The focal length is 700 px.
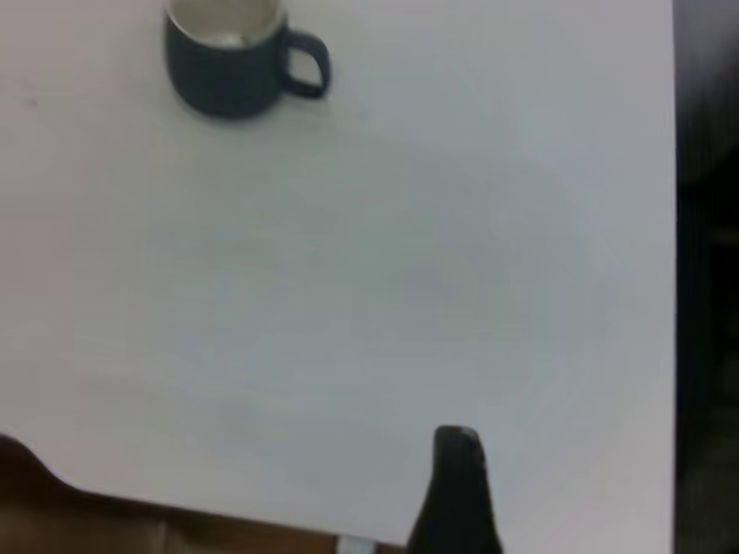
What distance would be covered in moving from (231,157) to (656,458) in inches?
15.09

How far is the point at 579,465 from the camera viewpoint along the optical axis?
1.617 ft

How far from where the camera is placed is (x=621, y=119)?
60.7 cm

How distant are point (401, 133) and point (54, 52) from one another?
0.920 feet

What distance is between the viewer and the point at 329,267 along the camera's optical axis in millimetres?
521

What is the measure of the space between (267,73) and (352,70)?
0.093 meters

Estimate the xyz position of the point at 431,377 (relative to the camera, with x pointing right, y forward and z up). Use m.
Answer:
(0.049, 0.501, -0.068)

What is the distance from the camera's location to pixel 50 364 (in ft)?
1.542

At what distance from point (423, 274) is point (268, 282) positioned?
0.116 meters

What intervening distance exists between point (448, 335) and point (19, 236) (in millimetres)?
313

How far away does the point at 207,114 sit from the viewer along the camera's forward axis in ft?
1.811

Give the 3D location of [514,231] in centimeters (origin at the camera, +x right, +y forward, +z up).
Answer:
(11.9, 55.3, 4.1)

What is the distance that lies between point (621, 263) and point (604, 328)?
5.8cm

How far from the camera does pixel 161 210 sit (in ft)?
1.707

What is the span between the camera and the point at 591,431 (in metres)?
0.503

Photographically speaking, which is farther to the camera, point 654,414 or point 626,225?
point 626,225

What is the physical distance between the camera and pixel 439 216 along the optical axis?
0.549 m

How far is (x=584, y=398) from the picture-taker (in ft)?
1.676

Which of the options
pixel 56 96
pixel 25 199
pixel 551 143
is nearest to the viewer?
pixel 25 199

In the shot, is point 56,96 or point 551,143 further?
point 551,143

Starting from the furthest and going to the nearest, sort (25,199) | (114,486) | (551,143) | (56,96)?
1. (551,143)
2. (56,96)
3. (25,199)
4. (114,486)

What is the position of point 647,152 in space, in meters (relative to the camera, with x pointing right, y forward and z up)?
(0.239, 0.597, 0.110)

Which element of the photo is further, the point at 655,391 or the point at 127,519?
the point at 655,391
